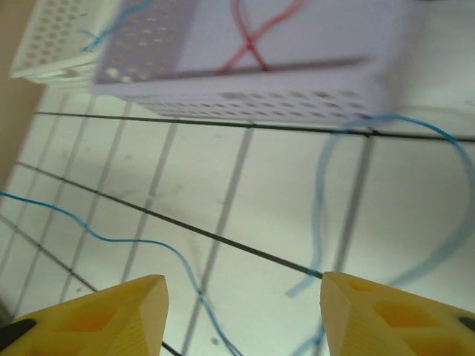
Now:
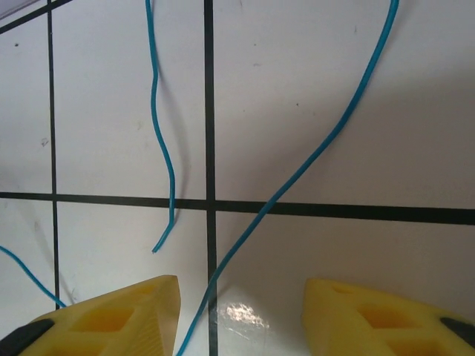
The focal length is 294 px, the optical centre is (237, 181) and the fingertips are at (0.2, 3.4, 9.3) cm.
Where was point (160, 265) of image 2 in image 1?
[294, 309]
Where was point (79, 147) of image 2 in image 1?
[247, 216]
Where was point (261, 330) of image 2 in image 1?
out of view
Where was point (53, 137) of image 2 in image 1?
[228, 201]
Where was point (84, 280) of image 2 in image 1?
[226, 298]
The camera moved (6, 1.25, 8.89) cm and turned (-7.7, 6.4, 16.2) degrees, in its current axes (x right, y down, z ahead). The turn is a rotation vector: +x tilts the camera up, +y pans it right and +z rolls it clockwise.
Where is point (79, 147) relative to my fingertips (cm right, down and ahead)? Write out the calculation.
In image 1: (247, 216)
Lens distortion: small
Without the rotation = (247, 216) rotated by (7.7, -6.4, -16.2) degrees = (218, 177)
Disparity in x = 218 - 79 = 139 px
Pixels from centre = 218 - 237 = -19 px
Depth = (focal length · move right - pixels from centre · move ahead) / disparity = (294 · 6 - (-19) · 8.89) / 139 = (1764 - (-168.91)) / 139 = 1932.91 / 139 = 13.9 cm
Right of the camera = (x - centre x) · depth / focal length = (79 - 237) · 13.9 / 294 = -7.5 cm
Down from the camera = (y - centre y) · depth / focal length = (147 - 181) · 13.9 / 294 = -1.6 cm
Offset = (right, down, depth) - fingertips = (-7.5, -1.6, 13.9) - (0.2, 3.4, 9.3) = (-7.7, -5.0, 4.6) cm
Between the fingers? no
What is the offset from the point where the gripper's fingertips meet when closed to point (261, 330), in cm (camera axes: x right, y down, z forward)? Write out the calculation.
In image 1: out of view, so can't triangulate
Depth by eye ≈ 9.8 cm
Right of the camera = (x - centre x) · depth / focal length = (261 - 237) · 9.8 / 294 = 0.8 cm
Down from the camera = (y - centre y) · depth / focal length = (330 - 181) · 9.8 / 294 = 5.0 cm
Offset = (right, down, depth) - fingertips = (0.8, 5.0, 9.8) - (0.2, 3.4, 9.3) = (0.6, 1.6, 0.5) cm
Between the fingers? maybe
